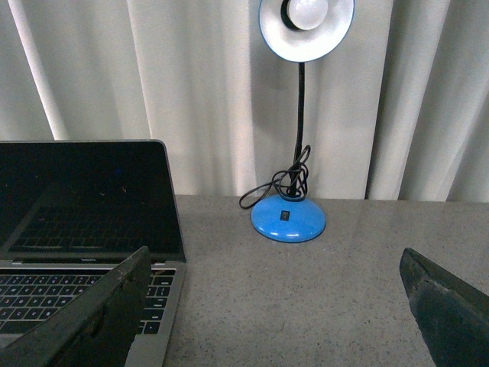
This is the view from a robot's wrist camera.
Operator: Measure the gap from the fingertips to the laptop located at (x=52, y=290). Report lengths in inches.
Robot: 18
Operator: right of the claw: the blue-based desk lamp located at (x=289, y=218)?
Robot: yes
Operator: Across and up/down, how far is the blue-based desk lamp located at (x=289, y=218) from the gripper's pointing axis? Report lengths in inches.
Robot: right 3, down 10
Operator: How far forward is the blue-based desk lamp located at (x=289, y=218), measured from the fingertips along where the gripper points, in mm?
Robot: 361
